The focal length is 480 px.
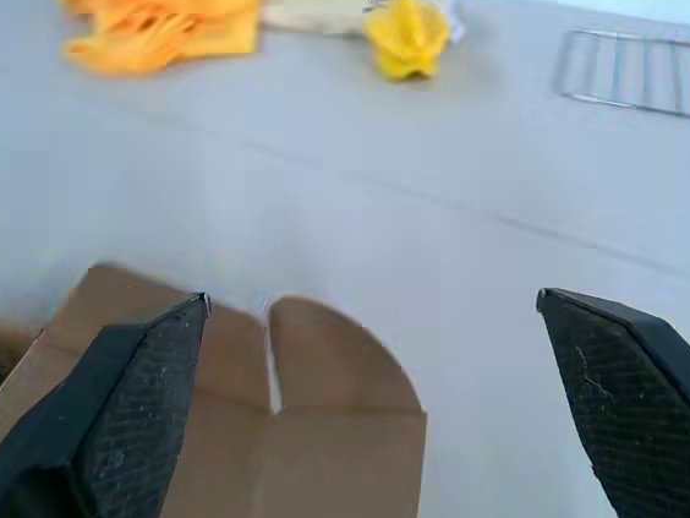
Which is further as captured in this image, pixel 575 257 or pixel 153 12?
pixel 153 12

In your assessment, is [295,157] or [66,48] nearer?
[295,157]

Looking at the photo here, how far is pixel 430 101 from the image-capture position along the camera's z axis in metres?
0.39

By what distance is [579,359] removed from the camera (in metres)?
0.09

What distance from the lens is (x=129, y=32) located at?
0.45 metres

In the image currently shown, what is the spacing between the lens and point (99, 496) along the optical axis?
6.0 centimetres

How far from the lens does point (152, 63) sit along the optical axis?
17.20 inches

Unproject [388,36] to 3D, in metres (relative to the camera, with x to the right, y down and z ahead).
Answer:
(0.036, -0.187, 0.406)

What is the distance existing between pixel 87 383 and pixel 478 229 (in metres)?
0.25

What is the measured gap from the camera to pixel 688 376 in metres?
0.06

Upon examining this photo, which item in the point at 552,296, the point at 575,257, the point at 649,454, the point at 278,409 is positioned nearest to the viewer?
the point at 649,454

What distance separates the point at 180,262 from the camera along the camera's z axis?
28.3 centimetres

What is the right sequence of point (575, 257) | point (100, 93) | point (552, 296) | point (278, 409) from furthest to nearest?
point (100, 93), point (575, 257), point (278, 409), point (552, 296)

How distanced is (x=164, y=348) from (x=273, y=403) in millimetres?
120

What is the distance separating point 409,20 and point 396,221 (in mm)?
199

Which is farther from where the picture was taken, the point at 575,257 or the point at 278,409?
the point at 575,257

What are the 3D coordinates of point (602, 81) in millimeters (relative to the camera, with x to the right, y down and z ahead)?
(214, -148, 398)

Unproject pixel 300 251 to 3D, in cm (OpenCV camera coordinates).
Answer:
(-2.6, -0.4, 28.3)

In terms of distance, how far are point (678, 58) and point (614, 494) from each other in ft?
1.54

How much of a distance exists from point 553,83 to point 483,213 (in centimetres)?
18.0

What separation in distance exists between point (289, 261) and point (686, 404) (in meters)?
0.23

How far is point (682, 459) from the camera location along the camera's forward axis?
61mm

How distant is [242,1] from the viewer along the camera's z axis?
48.6cm
